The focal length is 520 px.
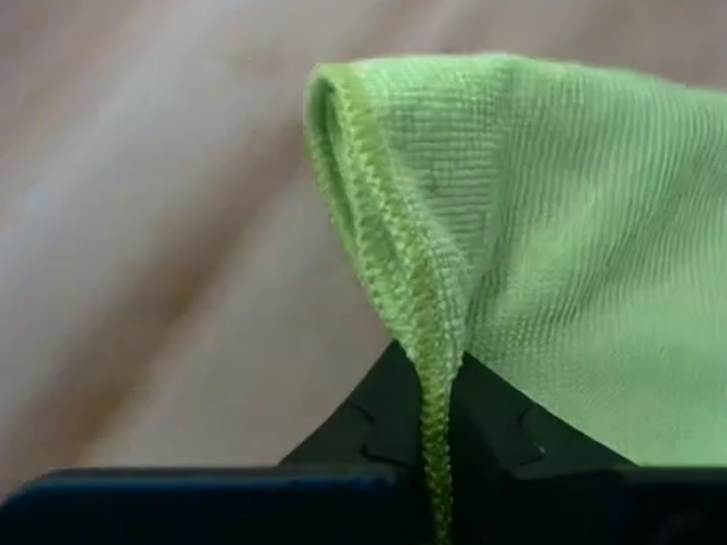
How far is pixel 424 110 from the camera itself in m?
0.106

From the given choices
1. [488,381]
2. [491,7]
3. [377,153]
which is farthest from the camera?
[491,7]

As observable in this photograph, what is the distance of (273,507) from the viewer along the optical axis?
3.5 centimetres

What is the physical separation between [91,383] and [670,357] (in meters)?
0.132

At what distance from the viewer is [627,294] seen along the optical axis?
125 millimetres

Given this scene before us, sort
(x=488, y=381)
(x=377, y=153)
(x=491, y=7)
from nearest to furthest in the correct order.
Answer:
1. (x=488, y=381)
2. (x=377, y=153)
3. (x=491, y=7)

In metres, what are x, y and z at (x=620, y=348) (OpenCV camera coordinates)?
(0.063, 0.019, 0.124)

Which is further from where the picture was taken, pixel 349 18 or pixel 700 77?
pixel 700 77

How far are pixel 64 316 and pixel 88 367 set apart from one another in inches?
0.42

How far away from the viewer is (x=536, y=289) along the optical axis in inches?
4.63

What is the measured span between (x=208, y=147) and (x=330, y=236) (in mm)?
31

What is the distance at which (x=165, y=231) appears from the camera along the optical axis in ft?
0.344

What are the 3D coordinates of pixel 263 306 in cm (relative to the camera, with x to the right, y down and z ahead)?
(-2.1, 0.7, 10.9)

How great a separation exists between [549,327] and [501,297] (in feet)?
0.047

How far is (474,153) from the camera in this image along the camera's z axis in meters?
0.112

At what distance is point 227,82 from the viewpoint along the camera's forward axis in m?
0.109

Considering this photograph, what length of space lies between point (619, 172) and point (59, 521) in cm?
12.7

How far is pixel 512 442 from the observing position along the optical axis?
63 mm

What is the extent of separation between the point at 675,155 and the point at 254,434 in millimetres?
120

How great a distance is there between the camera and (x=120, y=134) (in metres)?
0.104

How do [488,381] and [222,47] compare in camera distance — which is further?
[222,47]

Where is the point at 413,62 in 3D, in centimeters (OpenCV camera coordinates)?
(1.1, -4.5, 11.0)
